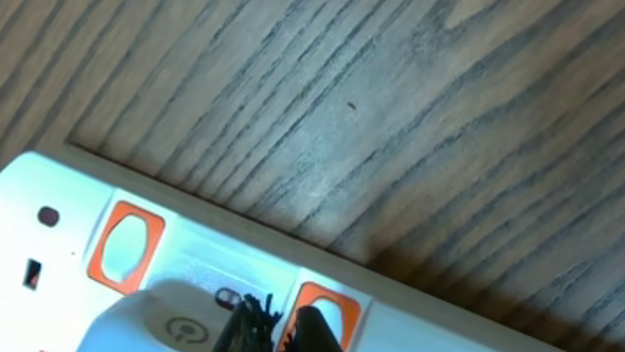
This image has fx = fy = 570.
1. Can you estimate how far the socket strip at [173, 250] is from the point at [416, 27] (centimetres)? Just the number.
8.9
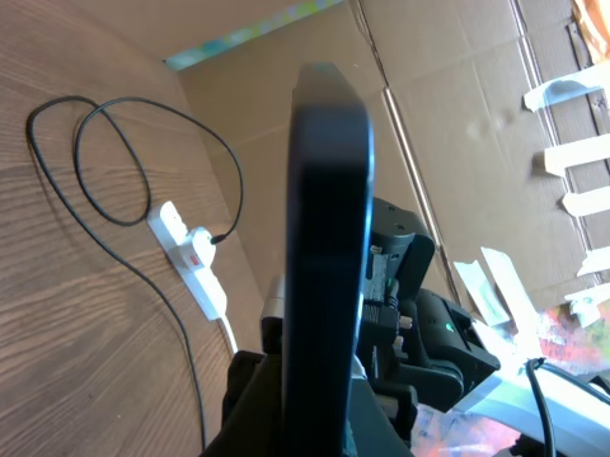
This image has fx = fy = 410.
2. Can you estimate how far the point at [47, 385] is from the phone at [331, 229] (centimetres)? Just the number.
38.0
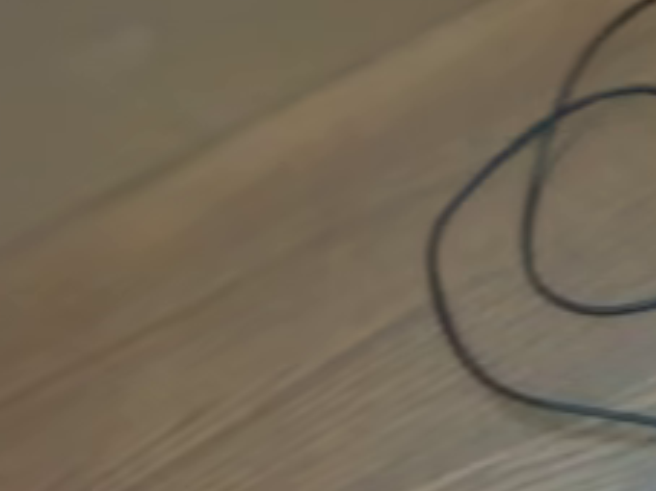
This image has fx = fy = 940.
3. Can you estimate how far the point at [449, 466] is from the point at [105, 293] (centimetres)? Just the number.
34.5
